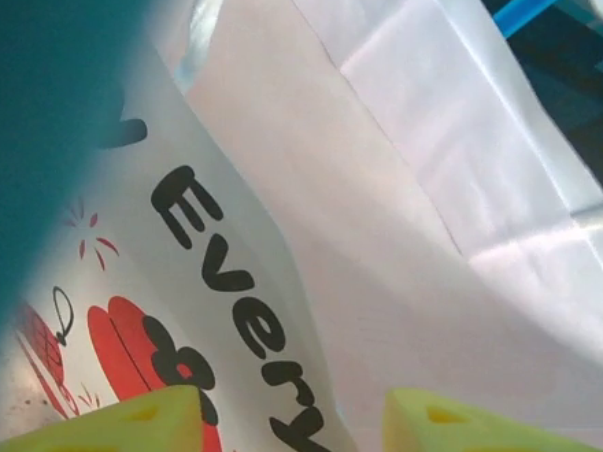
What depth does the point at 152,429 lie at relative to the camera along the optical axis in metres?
0.073

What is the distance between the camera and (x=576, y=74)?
301 millimetres

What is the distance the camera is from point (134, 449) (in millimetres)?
67

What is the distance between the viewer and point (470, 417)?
78 mm

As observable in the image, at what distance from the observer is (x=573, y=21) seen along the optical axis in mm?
266

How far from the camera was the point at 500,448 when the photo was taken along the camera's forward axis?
71 mm

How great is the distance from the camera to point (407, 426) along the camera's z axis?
0.253ft

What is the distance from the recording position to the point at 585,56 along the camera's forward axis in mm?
288
